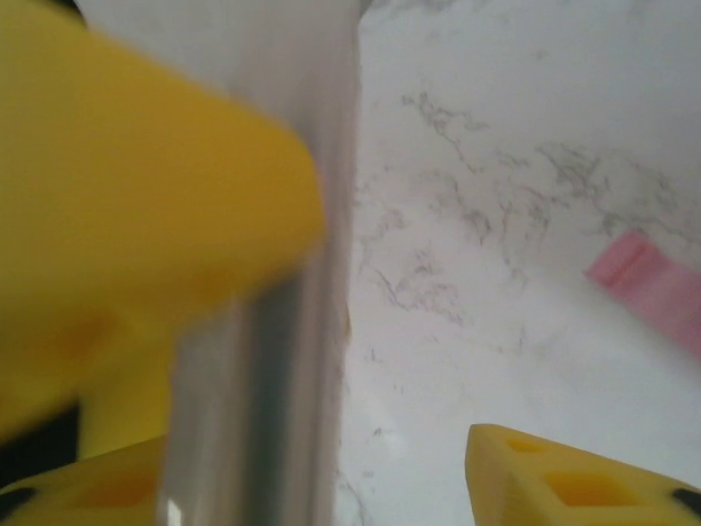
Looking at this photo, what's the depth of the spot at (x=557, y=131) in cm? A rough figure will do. 24 cm
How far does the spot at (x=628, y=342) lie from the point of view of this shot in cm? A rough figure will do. 18 cm
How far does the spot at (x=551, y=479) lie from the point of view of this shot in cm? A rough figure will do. 7 cm
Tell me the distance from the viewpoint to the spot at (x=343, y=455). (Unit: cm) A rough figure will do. 27 cm
